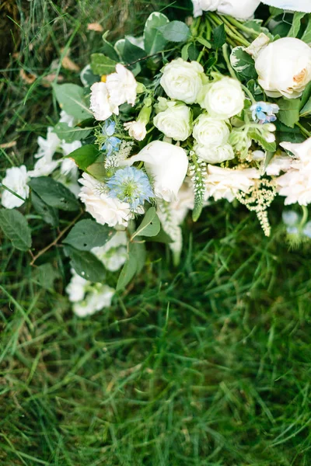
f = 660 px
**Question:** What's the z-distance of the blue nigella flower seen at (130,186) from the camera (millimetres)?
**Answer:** 542 mm

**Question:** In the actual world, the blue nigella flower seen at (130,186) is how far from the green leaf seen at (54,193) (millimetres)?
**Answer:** 146 mm

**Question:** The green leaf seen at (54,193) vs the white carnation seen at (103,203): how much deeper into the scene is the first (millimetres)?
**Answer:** 100 mm

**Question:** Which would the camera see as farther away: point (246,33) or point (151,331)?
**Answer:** point (151,331)

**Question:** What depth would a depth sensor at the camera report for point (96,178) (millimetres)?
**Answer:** 567 mm

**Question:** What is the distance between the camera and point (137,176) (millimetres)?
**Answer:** 537 mm

